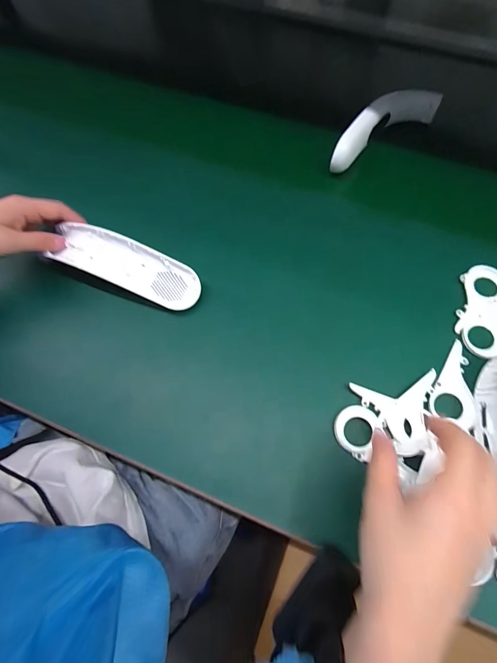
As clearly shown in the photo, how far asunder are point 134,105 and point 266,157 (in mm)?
226

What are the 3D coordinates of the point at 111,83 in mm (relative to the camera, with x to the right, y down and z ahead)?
(-227, -416, 568)

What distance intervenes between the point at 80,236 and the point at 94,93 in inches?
12.12

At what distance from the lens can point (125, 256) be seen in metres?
0.380

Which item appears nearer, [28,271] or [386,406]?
[386,406]

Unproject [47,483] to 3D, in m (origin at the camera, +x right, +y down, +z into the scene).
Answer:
(-0.242, 0.185, 0.406)

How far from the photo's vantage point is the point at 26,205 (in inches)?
13.70

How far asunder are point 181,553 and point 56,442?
0.690 feet

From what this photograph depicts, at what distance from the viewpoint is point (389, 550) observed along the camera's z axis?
19.9cm

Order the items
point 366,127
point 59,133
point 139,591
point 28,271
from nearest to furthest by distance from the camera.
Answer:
1. point 139,591
2. point 28,271
3. point 366,127
4. point 59,133

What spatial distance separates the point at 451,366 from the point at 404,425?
0.084 m

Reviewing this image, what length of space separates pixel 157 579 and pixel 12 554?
0.413 ft

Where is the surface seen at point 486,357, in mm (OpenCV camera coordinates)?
(253, 28, 337)

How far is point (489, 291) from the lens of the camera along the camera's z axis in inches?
14.36

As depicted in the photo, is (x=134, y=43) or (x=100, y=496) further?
(x=134, y=43)

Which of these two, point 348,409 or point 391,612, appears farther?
point 348,409

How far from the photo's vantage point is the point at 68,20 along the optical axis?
1316 mm

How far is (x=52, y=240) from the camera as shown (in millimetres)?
370

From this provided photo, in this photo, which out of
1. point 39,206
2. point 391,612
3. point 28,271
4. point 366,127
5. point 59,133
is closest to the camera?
point 391,612

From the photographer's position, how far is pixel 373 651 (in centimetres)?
17.5

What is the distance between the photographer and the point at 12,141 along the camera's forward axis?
52.6cm

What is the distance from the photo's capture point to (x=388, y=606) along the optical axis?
0.184m

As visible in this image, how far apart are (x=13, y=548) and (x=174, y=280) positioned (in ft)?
0.899
